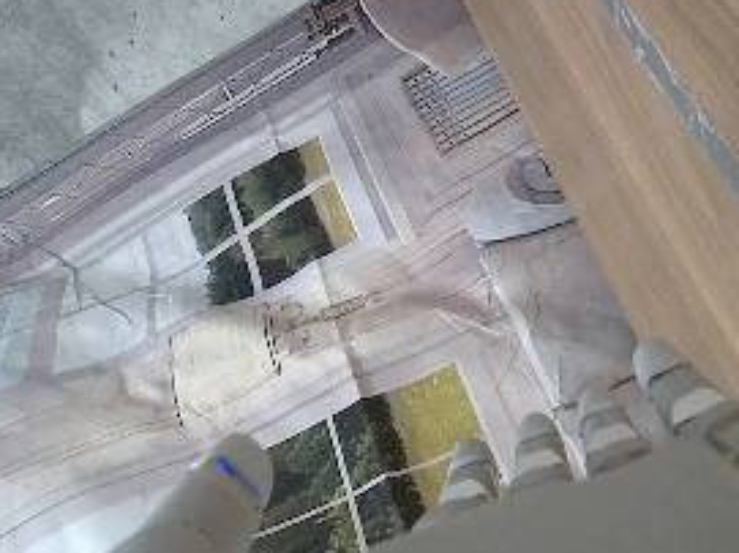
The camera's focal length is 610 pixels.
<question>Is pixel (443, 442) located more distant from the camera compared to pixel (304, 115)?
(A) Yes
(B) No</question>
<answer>B</answer>
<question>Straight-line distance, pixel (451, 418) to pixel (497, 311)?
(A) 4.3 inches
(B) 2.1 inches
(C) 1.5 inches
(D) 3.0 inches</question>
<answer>A</answer>
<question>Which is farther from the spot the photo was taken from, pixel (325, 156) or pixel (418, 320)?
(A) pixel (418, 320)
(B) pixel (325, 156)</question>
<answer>B</answer>
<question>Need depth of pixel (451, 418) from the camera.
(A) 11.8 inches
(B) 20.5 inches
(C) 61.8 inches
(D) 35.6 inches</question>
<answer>B</answer>
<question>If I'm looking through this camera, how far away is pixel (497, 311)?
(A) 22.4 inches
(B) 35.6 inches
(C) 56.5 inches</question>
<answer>A</answer>
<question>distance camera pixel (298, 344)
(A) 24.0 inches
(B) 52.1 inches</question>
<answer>A</answer>
